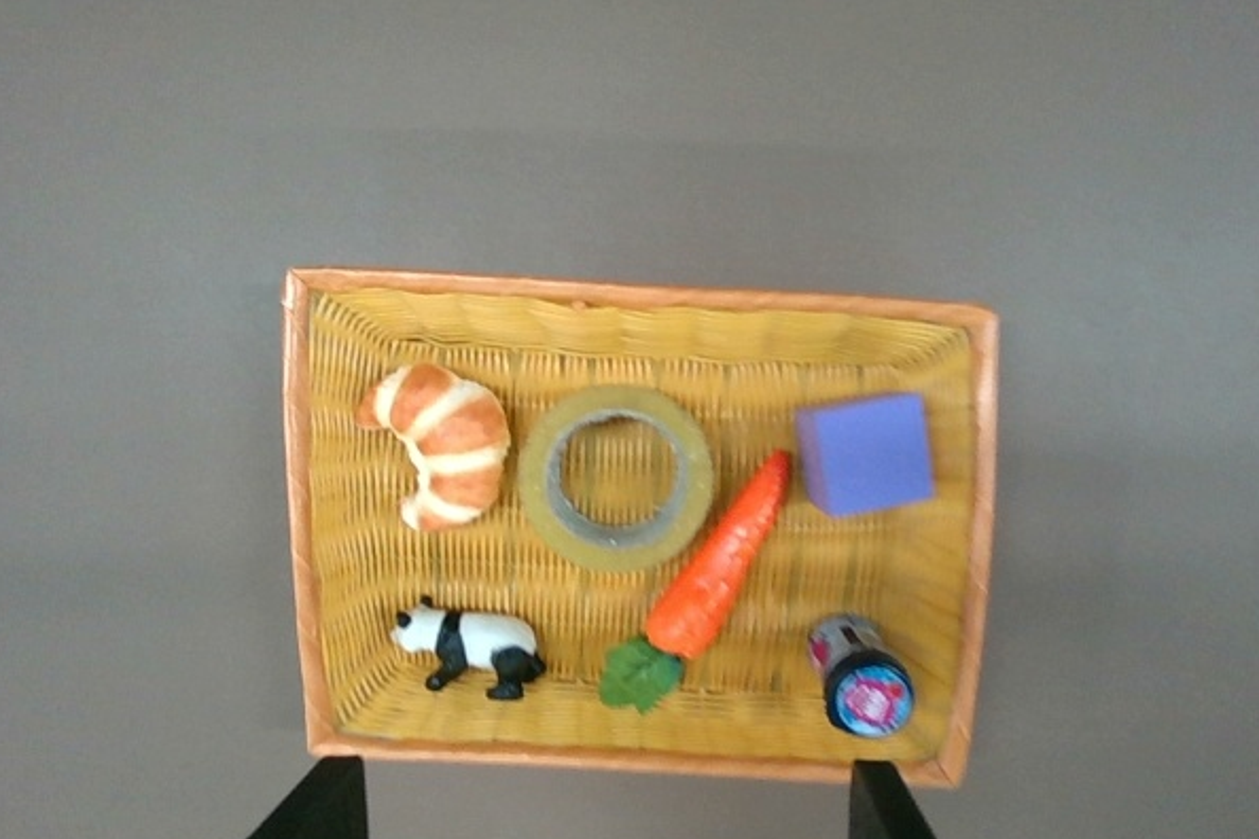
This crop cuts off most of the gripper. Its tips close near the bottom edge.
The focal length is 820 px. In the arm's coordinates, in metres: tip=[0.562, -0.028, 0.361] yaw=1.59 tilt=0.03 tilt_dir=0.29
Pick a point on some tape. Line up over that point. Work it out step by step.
Tape: at (603, 547)
Where the gripper would land: (638, 539)
Offset right in the image ≈ -0.021 m
Offset up in the image ≈ -0.004 m
Image right, in the arm's axes = (cos(yaw), sin(yaw)) = (cos(1.59), sin(1.59)) = (-0.019, 1.000)
Image up, in the arm's axes = (-sin(yaw), cos(yaw)) = (-1.000, -0.019)
Move = offset right * image right + offset up * image up = -0.021 * (-0.019, 1.000) + (-0.004) * (-1.000, -0.019) = (0.004, -0.021) m
Target = tip + move = (0.562, -0.028) + (0.004, -0.021) = (0.566, -0.049) m
Length of the move = sqrt(0.004^2 + (-0.021)^2) = 0.021 m
Lined up before moving (within 0.02 m)? 0.021 >= 0.02, so no
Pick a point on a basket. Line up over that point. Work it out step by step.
Basket: at (745, 356)
Where the gripper would land: (638, 539)
Offset right in the image ≈ 0.067 m
Offset up in the image ≈ 0.108 m
Image right, in the arm's axes = (cos(yaw), sin(yaw)) = (cos(1.59), sin(1.59)) = (-0.019, 1.000)
Image up, in the arm's axes = (-sin(yaw), cos(yaw)) = (-1.000, -0.019)
Move = offset right * image right + offset up * image up = 0.067 * (-0.019, 1.000) + 0.108 * (-1.000, -0.019) = (-0.109, 0.065) m
Target = tip + move = (0.562, -0.028) + (-0.109, 0.065) = (0.453, 0.037) m
Length of the move = sqrt((-0.109)^2 + 0.065^2) = 0.127 m
Lined up before moving (within 0.02 m)? 0.127 >= 0.02, so no
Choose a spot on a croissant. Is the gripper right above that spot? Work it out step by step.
Croissant: at (448, 420)
Where the gripper would land: (638, 539)
Offset right in the image ≈ -0.107 m
Offset up in the image ≈ 0.072 m
Image right, in the arm's axes = (cos(yaw), sin(yaw)) = (cos(1.59), sin(1.59)) = (-0.019, 1.000)
Image up, in the arm's axes = (-sin(yaw), cos(yaw)) = (-1.000, -0.019)
Move = offset right * image right + offset up * image up = -0.107 * (-0.019, 1.000) + 0.072 * (-1.000, -0.019) = (-0.070, -0.108) m
Target = tip + move = (0.562, -0.028) + (-0.070, -0.108) = (0.492, -0.136) m
Length of the move = sqrt((-0.070)^2 + (-0.108)^2) = 0.129 m
Lined up (within 0.02 m)? 0.129 >= 0.02, so no
